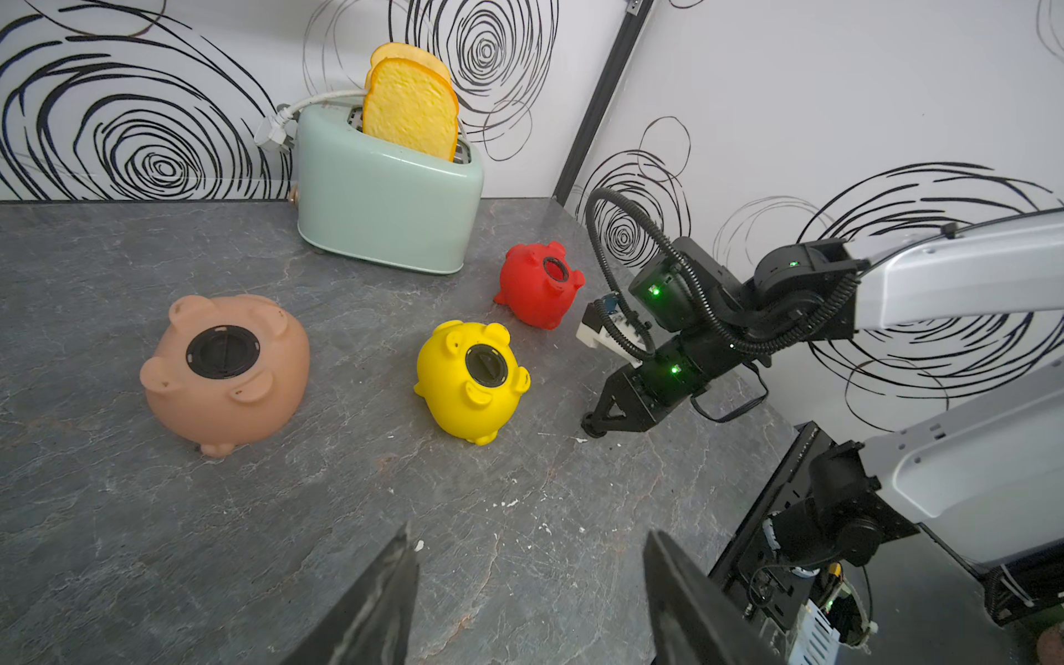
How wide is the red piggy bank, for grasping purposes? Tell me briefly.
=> Probably around 11.0 cm.
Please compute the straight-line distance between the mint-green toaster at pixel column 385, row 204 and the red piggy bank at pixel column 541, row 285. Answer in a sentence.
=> They're about 22.1 cm apart.
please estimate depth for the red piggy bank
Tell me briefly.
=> 51.3 cm from the camera.
